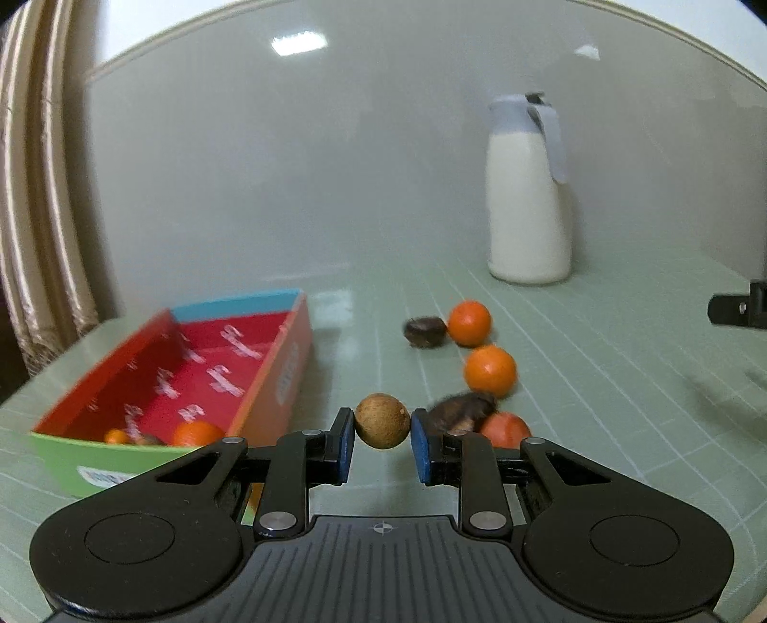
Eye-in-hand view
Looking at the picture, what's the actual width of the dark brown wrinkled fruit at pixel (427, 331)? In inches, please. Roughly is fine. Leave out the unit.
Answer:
1
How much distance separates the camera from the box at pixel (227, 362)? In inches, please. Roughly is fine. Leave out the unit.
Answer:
13
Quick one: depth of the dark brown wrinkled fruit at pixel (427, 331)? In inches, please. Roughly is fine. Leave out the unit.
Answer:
12
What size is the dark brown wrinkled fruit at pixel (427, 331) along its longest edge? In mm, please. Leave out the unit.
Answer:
39
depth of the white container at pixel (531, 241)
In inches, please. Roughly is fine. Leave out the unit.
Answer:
17
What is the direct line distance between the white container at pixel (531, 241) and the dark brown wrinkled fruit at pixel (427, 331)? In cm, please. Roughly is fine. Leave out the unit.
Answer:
22
